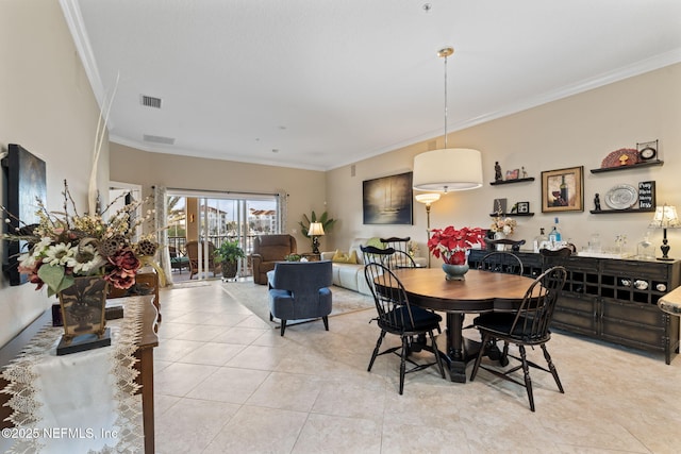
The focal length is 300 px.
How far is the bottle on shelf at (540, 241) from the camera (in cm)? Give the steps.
Endpoints: (540, 227), (540, 249)
Real size ≈ 28.7 cm
Apparent size = 249 − 227 = 22 px
Depth = focal length × real size / apparent size = 300 × 28.7 / 22 = 391.4 cm
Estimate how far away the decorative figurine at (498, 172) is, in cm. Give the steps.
Endpoints: (497, 161), (498, 181)
Real size ≈ 30.4 cm
Apparent size = √((498 − 497)² + (181 − 161)²) = 20 px
Depth = focal length × real size / apparent size = 300 × 30.4 / 20 = 456.0 cm
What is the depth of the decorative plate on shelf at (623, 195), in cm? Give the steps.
Endpoints: (604, 197), (637, 197)
Real size ≈ 36.5 cm
Apparent size = 637 − 604 = 33 px
Depth = focal length × real size / apparent size = 300 × 36.5 / 33 = 331.8 cm
